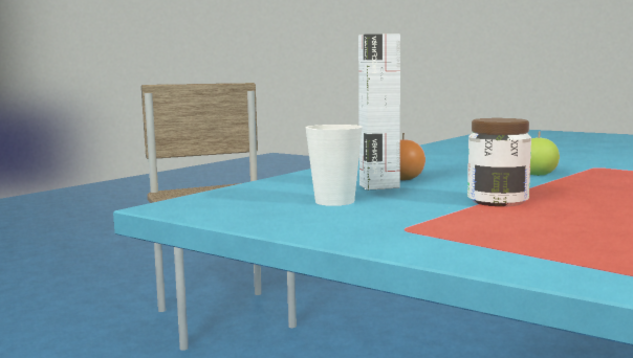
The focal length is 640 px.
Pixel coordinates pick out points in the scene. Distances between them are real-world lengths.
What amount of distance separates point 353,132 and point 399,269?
10.02 inches

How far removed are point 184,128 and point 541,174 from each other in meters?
1.71

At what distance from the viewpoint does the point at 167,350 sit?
7.031 feet

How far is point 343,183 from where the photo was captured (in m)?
0.77

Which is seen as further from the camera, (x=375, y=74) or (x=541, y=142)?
(x=541, y=142)

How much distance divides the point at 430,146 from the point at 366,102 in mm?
519

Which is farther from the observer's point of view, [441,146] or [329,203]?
[441,146]

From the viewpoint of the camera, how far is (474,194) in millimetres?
756

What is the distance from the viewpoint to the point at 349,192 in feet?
2.54

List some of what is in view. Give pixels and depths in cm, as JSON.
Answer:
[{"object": "box", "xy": [379, 110], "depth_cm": 85.1}, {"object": "cup", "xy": [334, 162], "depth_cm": 75.9}, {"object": "jar", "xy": [499, 161], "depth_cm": 73.0}]

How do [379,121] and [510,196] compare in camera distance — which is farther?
[379,121]

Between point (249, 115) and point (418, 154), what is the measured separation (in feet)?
5.45

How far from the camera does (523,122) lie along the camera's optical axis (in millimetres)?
731

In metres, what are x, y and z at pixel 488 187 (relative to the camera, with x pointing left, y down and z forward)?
(-0.201, 0.010, 0.739)

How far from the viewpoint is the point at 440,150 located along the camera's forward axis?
126.7 centimetres

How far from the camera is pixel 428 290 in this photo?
1.729 feet

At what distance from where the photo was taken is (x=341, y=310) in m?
2.44

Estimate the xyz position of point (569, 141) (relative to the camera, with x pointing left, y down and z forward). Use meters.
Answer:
(-0.552, -0.081, 1.371)
